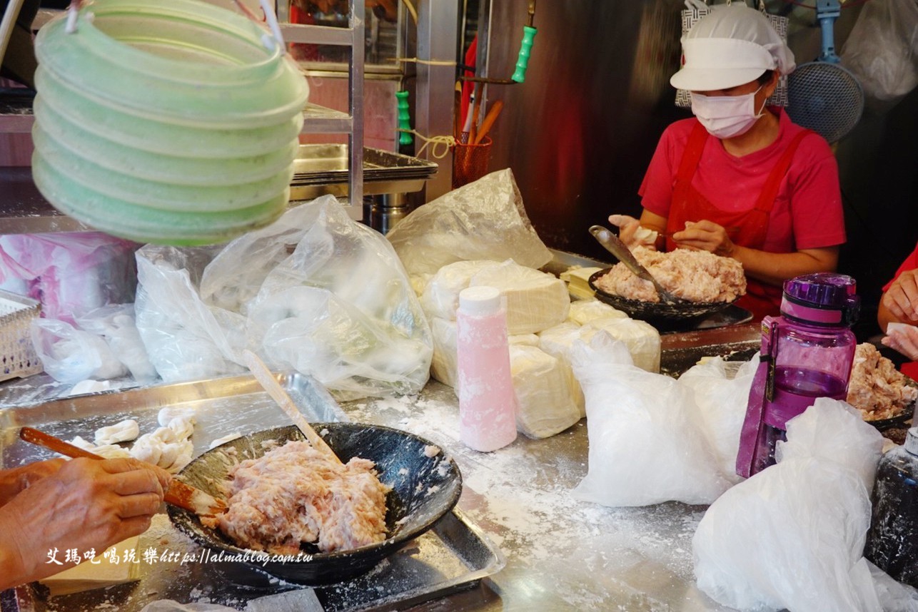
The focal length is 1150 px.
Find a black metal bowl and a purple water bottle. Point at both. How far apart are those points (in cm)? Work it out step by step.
Black metal bowl: pixel (347, 442), depth ≈ 145.8 cm
Purple water bottle: pixel (799, 361), depth ≈ 139.4 cm
Offset in the image plane ≈ 56.4 cm
Depth offset = 145.8 − 139.4 = 6.4 cm
Straight-line distance = √(offset in the image plane² + depth offset²) = √(56.4² + 6.4²) = 56.8 cm
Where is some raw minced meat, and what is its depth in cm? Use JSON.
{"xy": [305, 502], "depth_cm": 130.5}
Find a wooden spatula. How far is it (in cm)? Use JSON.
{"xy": [173, 490], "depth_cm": 127.4}
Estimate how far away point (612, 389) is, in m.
1.501
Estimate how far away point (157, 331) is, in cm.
180.9
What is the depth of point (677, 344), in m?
1.993
